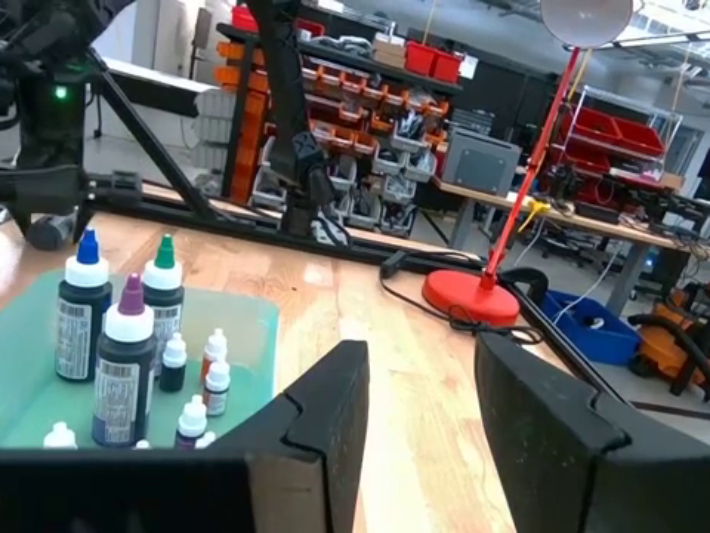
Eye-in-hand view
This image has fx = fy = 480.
[request] The white cap seen at (64,434) is the target. How far do I shift sideways and vertically to align?
(A) 18.5 centimetres to the right / 12.3 centimetres down
(B) 18.5 centimetres to the right / 12.3 centimetres up
(C) 18.5 centimetres to the left / 12.3 centimetres up
(D) 18.5 centimetres to the left / 12.3 centimetres down
[reply] (D) 18.5 centimetres to the left / 12.3 centimetres down
[request] Tell me the along-axis distance from the gripper's tips to the white cap seen at (64,434).
(A) 7.0 centimetres
(B) 11.7 centimetres
[reply] (B) 11.7 centimetres
